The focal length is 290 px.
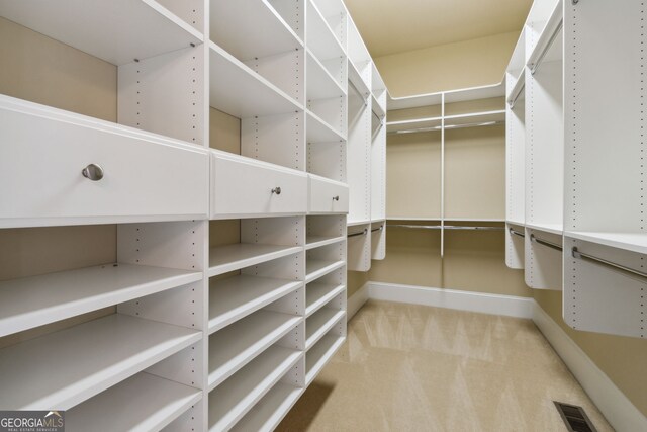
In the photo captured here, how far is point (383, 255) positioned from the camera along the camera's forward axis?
116 inches

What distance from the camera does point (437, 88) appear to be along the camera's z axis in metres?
3.22

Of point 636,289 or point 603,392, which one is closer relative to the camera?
point 636,289

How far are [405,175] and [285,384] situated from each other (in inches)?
103

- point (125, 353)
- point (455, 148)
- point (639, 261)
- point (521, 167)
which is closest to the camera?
point (125, 353)

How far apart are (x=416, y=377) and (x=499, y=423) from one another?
1.62ft

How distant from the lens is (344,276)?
1.87m

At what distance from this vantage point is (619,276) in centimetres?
112

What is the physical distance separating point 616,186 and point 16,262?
197 cm

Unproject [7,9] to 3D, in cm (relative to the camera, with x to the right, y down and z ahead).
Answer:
(-72, -47, 67)

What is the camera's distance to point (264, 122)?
1416 millimetres

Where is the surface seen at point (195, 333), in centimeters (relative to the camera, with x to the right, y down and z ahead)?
(-33, 31, 77)

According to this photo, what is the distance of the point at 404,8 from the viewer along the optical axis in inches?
100

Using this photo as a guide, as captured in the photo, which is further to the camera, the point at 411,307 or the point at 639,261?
the point at 411,307

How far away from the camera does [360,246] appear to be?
2.57 m

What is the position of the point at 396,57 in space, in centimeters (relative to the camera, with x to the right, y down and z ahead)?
(84, -182, 337)

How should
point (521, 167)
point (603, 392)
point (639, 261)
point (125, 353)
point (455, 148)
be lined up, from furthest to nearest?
1. point (455, 148)
2. point (521, 167)
3. point (603, 392)
4. point (639, 261)
5. point (125, 353)

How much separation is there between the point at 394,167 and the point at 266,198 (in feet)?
8.66

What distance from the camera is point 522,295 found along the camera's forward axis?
2965mm

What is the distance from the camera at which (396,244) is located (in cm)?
346

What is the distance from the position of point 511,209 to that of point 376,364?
1.75 metres

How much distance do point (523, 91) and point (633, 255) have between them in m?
1.84

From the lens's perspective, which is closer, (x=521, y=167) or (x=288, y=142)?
(x=288, y=142)
